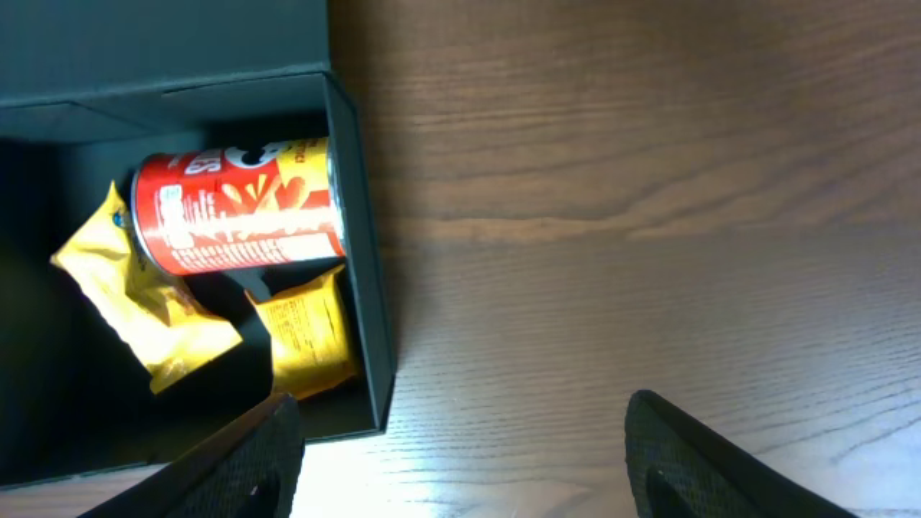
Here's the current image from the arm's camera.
**Question:** Is the red can @ (x=235, y=207) positioned less than 3.1 in from the arm's fingertips?
**Answer:** No

**Question:** What side-to-side motion aligns the claw with the box @ (x=135, y=79)? (Unit: inches)
**Answer:** left 5.9

**Question:** Using the camera on my hand, how far up or down is the box @ (x=135, y=79) from where I point? (Unit: inches)
**Answer:** up 2.2

**Question:** Does the yellow packet @ (x=177, y=337) sit on the left-hand side of the gripper in this picture?
**Answer:** Yes

